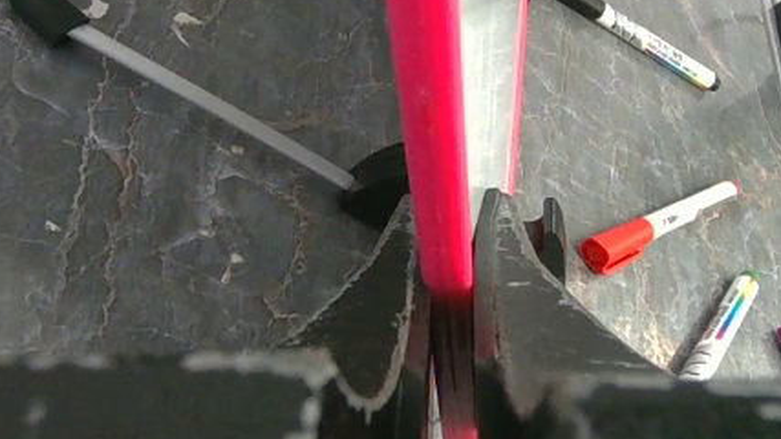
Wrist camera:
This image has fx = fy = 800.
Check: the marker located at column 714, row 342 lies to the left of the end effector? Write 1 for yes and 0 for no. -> 0
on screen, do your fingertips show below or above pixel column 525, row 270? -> above
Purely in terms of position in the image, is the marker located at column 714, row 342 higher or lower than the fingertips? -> lower
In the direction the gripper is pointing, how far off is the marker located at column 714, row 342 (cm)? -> 4.3 cm
